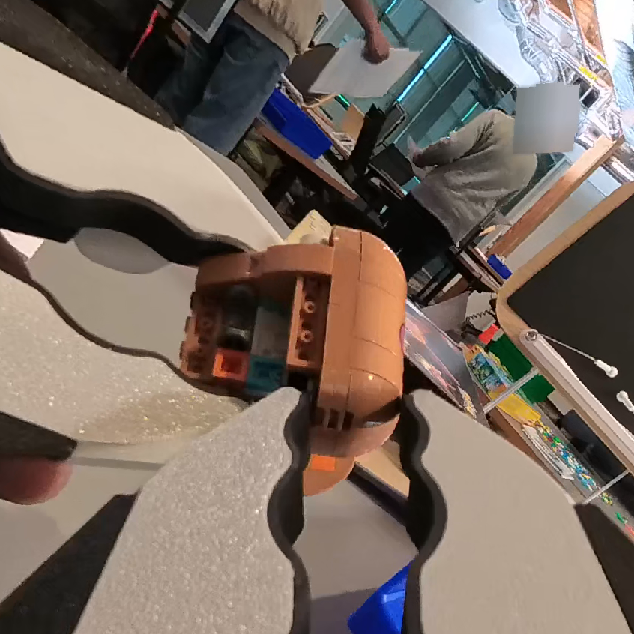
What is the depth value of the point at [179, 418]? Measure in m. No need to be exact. approximately 0.13 meters
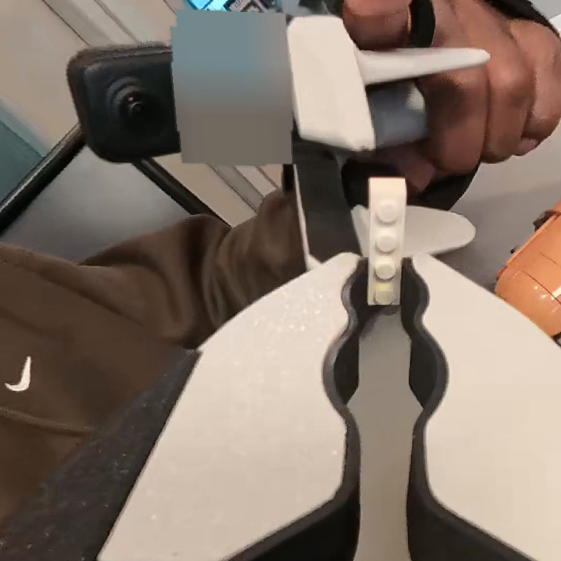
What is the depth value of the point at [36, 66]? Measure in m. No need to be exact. approximately 2.89 meters
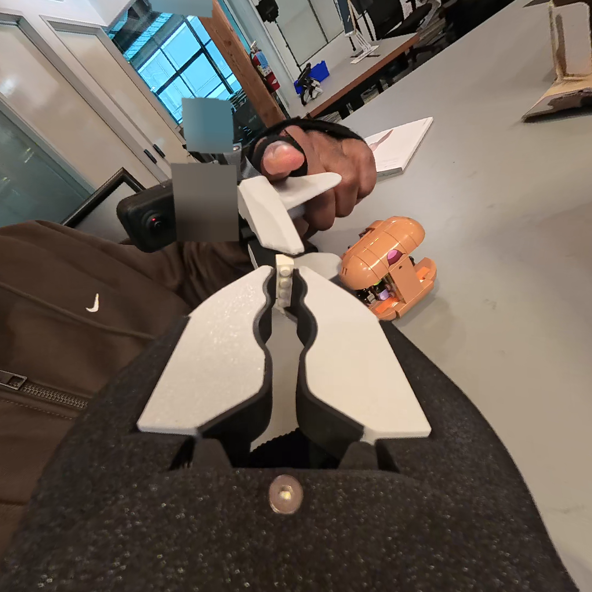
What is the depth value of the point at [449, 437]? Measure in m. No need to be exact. approximately 0.07 meters
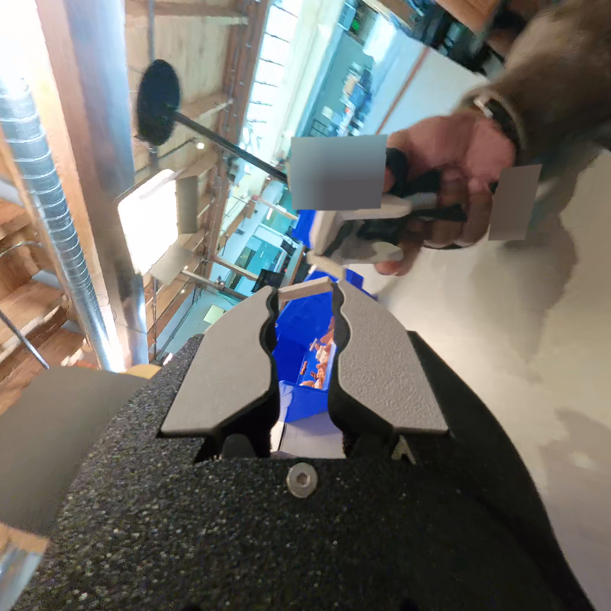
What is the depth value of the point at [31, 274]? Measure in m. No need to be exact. approximately 3.04 meters
